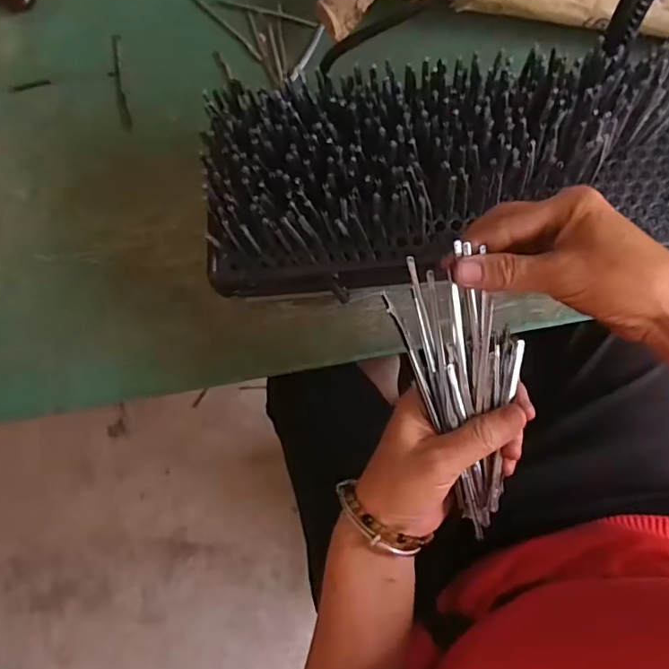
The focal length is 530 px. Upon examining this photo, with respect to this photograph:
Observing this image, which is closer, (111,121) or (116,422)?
(111,121)

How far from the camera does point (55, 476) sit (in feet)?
3.836

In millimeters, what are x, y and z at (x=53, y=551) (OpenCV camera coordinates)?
(-573, 446, 1189)

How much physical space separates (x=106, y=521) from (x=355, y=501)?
0.985 meters

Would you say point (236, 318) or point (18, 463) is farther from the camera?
point (18, 463)

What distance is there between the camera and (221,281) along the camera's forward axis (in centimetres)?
41.0

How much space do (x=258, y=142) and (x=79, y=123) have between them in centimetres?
26.2

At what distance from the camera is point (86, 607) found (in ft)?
3.703

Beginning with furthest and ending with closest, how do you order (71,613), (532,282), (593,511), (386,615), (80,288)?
(71,613) > (80,288) > (593,511) > (386,615) > (532,282)

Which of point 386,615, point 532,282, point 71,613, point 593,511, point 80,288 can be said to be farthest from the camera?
point 71,613

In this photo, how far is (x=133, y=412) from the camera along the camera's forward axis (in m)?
1.120

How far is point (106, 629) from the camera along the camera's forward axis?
1104mm

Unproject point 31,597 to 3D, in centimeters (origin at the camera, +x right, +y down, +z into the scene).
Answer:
(-61.1, 53.4, 118.5)

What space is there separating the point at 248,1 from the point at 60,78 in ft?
0.663

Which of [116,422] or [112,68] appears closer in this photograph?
[112,68]

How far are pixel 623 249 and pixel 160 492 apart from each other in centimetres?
105.6

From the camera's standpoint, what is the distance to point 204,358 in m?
0.478

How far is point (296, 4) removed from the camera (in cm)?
51.4

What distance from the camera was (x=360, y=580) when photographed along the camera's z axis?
0.323 metres

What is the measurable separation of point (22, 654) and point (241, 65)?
126.1 centimetres

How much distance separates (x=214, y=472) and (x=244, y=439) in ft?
0.277

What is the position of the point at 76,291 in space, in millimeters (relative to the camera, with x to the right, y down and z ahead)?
(-240, -42, 526)

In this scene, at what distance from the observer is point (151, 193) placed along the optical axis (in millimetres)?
529
